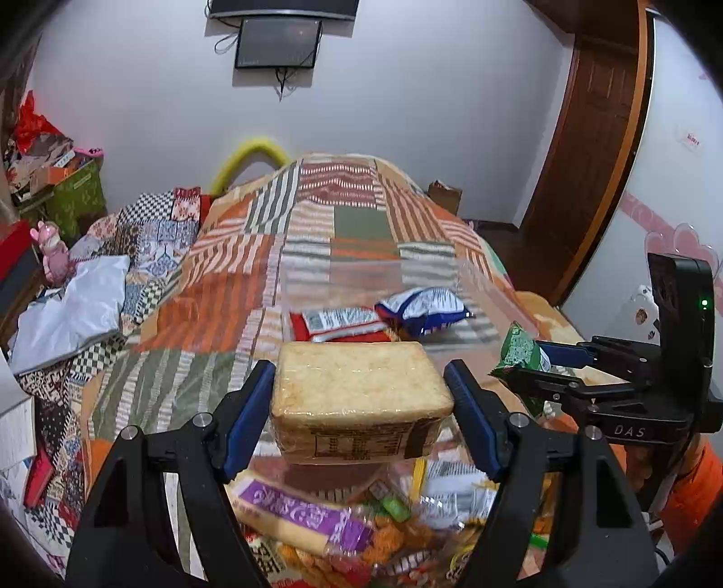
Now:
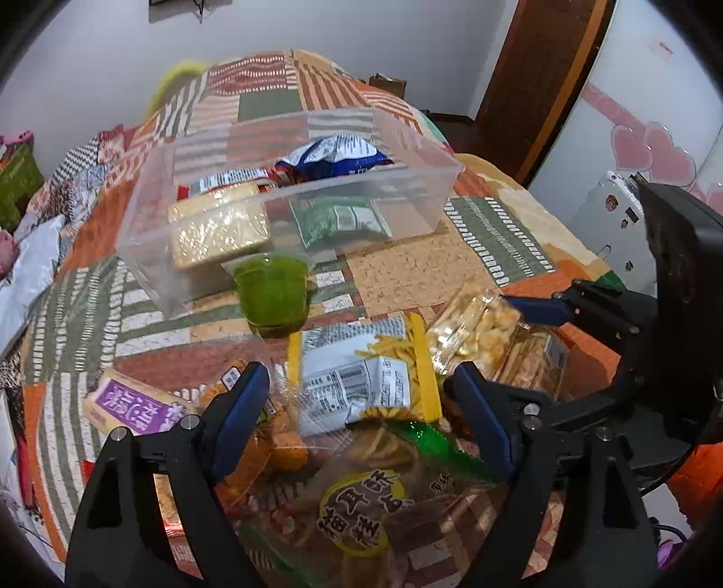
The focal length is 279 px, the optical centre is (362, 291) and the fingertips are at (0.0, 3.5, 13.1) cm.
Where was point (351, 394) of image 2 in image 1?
[460, 507]
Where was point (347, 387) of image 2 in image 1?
[458, 503]
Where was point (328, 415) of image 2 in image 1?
[442, 518]
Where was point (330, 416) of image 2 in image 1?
[443, 518]
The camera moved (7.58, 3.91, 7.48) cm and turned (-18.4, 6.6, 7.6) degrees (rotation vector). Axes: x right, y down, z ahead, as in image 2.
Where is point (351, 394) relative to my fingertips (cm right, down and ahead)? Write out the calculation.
In image 1: (460, 507)
Lens distortion: too large to triangulate
Depth by eye: about 12.0 cm
Right of the camera: about -0.5 cm
Down from the camera: about 4.6 cm
From the fingertips = (right, down, depth) - fingertips = (-0.5, 4.6, 12.0) - (0.0, 3.5, 13.1) = (-0.5, 1.1, -1.1) cm
If I closed now, would that point be between the fingertips? yes
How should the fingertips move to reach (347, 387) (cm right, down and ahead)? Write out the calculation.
In image 1: (458, 503)
Lens distortion: too large to triangulate
Depth by eye: about 12.2 cm
Right of the camera: about -0.7 cm
Down from the camera: about 4.4 cm
From the fingertips = (right, down, depth) - fingertips = (-0.7, 4.4, 12.2) - (0.0, 3.5, 13.1) = (-0.7, 0.9, -0.9) cm
If I closed now, would that point be between the fingertips? yes
